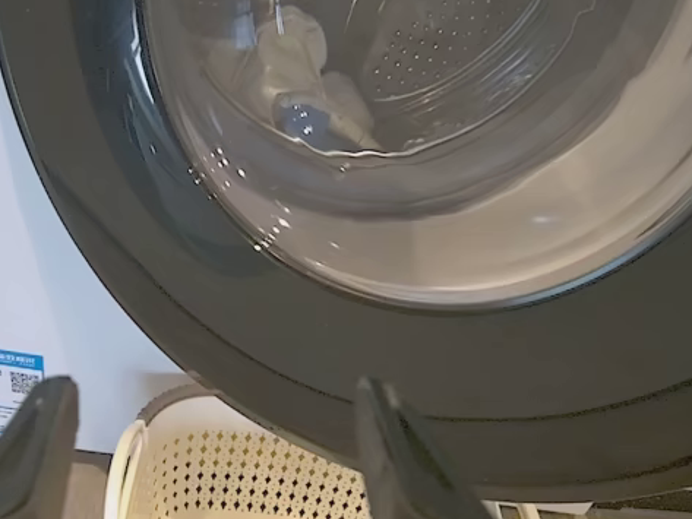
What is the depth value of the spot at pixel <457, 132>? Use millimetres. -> 486 millimetres
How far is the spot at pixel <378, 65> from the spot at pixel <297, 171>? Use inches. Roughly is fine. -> 3 inches
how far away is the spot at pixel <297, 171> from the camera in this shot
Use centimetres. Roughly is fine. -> 49 centimetres
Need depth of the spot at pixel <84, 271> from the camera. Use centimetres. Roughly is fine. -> 52 centimetres
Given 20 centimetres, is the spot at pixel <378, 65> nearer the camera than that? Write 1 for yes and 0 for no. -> 0
